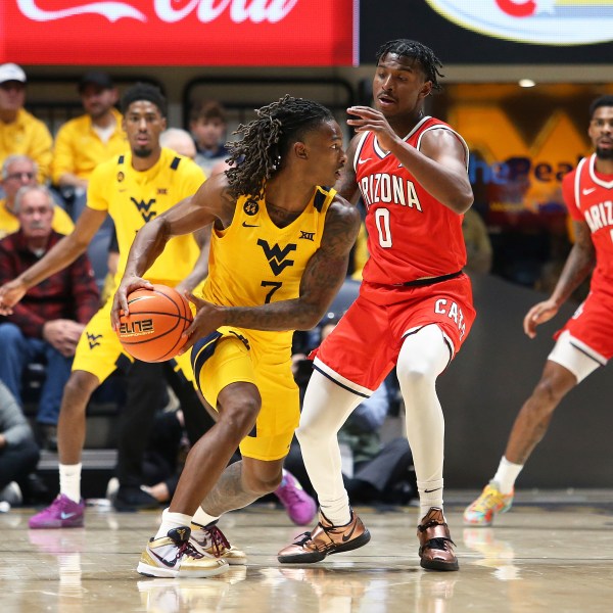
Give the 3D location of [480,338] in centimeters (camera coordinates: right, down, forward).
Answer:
(111, 21, 1597)

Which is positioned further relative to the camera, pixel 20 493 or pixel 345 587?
pixel 20 493

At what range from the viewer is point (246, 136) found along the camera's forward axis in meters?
9.62

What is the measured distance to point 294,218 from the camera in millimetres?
9617

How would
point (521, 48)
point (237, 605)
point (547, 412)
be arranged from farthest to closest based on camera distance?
point (521, 48), point (547, 412), point (237, 605)

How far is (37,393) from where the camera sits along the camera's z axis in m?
16.0

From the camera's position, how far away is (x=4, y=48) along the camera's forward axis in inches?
647

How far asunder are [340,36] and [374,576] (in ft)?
24.6

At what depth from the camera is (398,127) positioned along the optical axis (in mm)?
10156

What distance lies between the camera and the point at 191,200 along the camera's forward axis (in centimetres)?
971

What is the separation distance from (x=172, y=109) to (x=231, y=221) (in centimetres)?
1023

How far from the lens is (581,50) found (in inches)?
635

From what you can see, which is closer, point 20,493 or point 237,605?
point 237,605

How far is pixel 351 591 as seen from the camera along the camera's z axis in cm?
862

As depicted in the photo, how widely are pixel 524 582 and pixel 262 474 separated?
1275mm

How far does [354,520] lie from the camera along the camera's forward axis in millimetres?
10141

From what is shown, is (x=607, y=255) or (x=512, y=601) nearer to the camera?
(x=512, y=601)

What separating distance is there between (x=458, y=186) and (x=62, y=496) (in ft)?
14.2

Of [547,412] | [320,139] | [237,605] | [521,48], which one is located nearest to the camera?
[237,605]

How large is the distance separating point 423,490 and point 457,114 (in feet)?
29.3

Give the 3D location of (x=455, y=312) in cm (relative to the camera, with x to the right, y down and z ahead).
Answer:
(58, 2, 986)

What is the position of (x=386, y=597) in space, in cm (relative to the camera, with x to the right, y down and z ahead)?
(27, 97, 834)

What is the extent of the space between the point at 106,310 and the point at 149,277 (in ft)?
1.18
